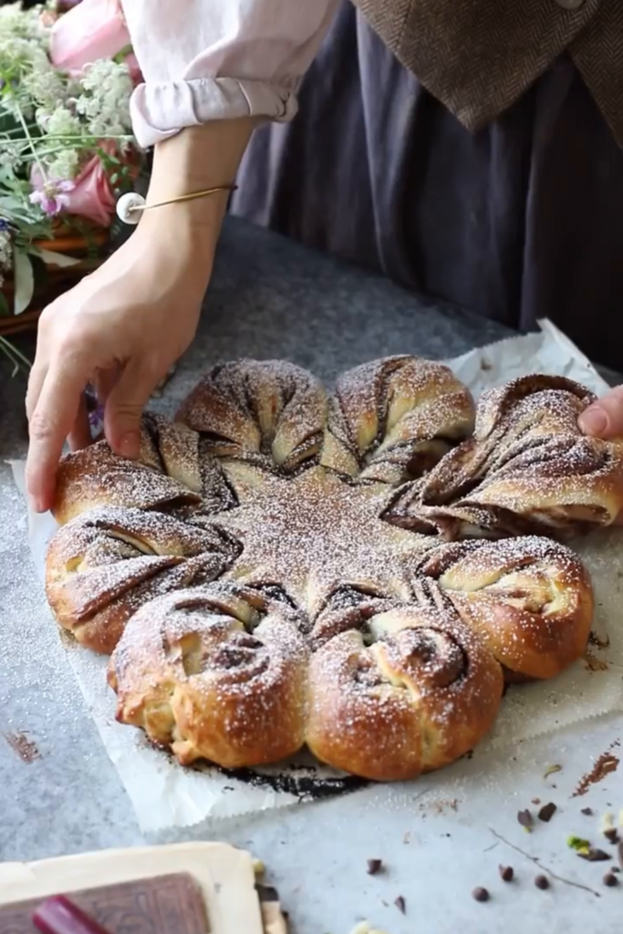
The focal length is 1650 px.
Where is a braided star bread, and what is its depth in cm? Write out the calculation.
Location: (332, 562)
Endpoints: (51, 605), (617, 511)
Apparent size = sqrt((617 - 51)**2 + (605 - 511)**2) = 574 px
Real size ~ 29.4 cm
Depth = focal length * real size / apparent size = 1650 * 29.4 / 574 = 84.5 cm
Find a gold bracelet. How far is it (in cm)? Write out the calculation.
Location: (140, 204)
Endpoints: (116, 210), (237, 186)
Apparent size = sqrt((237 - 116)**2 + (210 - 186)**2) = 123 px
Real size ~ 6.9 cm
Depth = focal length * real size / apparent size = 1650 * 6.9 / 123 = 92.6 cm
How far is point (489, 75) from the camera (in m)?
0.944
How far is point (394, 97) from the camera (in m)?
1.012
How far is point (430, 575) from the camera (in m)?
0.854
